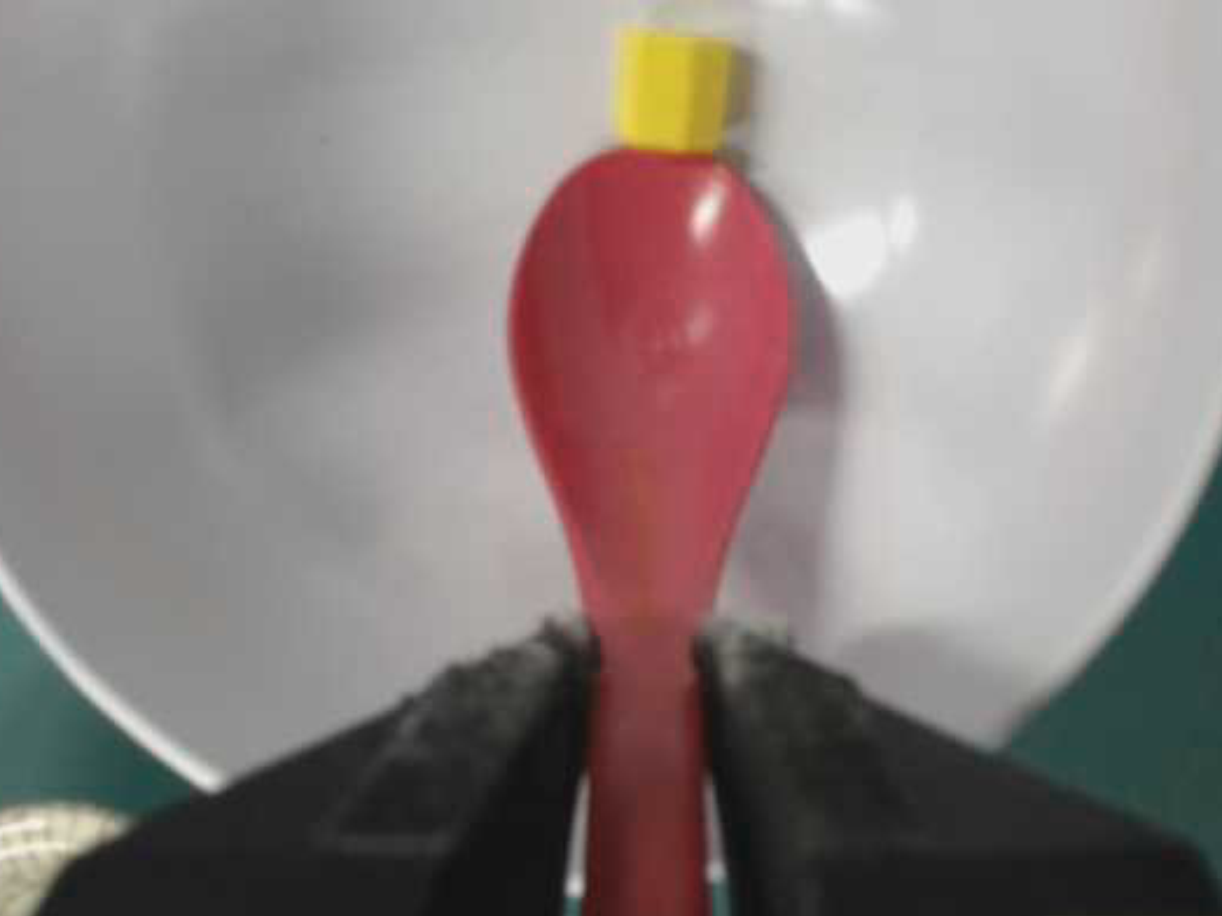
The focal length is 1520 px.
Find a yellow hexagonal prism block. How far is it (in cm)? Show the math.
Pixel: (676, 87)
Endpoints: (615, 87), (725, 97)
Apparent size = sqrt((725 - 615)^2 + (97 - 87)^2) = 110 px
Actual size ≈ 1.4 cm
Distance = focal length * actual size / apparent size = 1520 * 1.4 / 110 = 19.3 cm
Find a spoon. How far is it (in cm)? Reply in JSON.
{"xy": [646, 468], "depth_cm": 17.8}
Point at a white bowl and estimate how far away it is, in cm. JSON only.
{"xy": [209, 349], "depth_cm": 19.0}
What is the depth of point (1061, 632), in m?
0.161
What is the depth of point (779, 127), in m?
0.198
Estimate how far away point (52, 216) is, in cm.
17.4
